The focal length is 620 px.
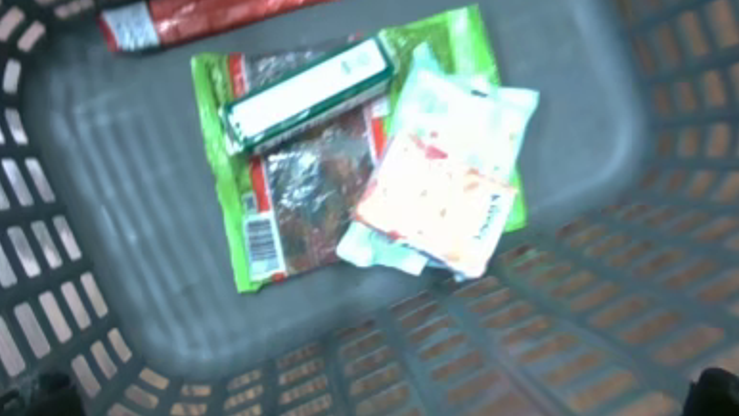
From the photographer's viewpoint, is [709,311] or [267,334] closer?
[709,311]

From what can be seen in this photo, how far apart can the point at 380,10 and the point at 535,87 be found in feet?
0.360

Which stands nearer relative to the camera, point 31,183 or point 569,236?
point 31,183

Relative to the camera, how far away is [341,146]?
36.5cm

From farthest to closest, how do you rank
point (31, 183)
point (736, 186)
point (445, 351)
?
point (31, 183), point (736, 186), point (445, 351)

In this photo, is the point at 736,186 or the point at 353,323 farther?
the point at 353,323

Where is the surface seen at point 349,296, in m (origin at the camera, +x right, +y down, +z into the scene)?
(-0.012, 0.053, 0.381)

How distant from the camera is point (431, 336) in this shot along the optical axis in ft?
1.022

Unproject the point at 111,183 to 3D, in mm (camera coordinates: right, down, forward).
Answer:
(-150, -15, 366)

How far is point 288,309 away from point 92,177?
5.41 inches

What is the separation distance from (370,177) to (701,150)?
19.2 cm

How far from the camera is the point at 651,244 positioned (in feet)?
1.003

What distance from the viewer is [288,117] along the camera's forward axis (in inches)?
12.90

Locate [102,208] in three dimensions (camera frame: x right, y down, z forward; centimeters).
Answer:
(-15.5, 0.0, 36.5)

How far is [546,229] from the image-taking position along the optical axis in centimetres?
38.5

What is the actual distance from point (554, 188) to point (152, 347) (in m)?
0.263

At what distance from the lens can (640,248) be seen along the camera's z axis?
0.307 metres

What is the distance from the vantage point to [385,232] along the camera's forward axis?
339 millimetres

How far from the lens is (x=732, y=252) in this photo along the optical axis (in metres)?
0.264

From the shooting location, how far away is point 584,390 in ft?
0.705

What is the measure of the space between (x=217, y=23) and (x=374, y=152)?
11.9cm

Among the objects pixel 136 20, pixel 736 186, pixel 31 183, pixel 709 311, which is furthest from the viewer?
pixel 136 20

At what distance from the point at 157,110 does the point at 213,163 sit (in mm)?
46
